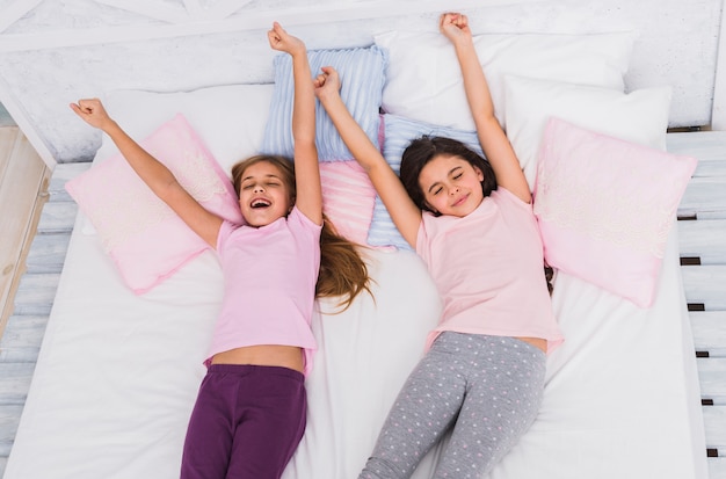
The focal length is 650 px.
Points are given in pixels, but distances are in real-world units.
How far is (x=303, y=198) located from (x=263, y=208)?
0.11m

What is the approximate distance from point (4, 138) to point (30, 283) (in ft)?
2.86

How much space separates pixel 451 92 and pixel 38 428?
4.51 ft

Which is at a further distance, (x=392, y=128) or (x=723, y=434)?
(x=392, y=128)

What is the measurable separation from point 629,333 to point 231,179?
3.74ft

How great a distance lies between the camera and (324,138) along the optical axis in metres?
1.83

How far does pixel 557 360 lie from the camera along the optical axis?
1504 millimetres

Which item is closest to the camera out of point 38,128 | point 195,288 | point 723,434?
point 723,434

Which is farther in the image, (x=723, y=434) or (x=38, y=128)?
(x=38, y=128)

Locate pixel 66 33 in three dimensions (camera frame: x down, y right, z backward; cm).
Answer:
(-61, -87, -191)

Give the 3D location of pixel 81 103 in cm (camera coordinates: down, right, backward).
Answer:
(-34, -71, -163)

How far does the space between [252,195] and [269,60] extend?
1.66 ft

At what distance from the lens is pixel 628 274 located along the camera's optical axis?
4.91 ft

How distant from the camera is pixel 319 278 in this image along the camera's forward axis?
5.65 feet

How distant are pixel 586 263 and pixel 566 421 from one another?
375 mm

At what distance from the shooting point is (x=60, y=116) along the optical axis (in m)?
2.17

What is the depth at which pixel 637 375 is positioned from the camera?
1423 millimetres

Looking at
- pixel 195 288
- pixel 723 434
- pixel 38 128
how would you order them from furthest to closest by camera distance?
pixel 38 128, pixel 195 288, pixel 723 434

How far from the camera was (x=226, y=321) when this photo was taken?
1.60 m

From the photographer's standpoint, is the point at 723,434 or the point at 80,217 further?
the point at 80,217

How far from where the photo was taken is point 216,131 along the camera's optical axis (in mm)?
1947

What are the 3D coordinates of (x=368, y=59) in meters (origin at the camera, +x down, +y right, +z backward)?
(-0.50, 0.01, -1.83)

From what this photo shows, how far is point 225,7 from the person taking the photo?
1.81 m
